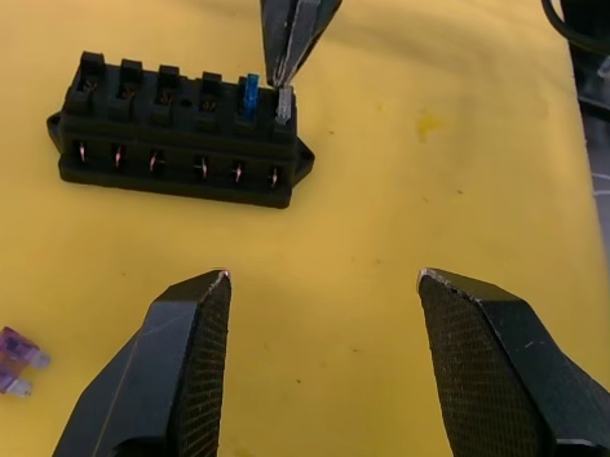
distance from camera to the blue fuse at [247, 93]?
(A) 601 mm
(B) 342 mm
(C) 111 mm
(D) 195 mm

D

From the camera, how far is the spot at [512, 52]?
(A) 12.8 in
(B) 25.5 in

A

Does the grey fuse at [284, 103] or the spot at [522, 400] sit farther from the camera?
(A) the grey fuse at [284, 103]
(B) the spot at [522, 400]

A

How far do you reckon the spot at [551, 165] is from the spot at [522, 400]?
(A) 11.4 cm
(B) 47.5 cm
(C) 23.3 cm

C

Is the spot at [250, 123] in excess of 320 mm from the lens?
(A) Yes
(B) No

B

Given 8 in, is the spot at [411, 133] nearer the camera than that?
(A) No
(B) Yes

A

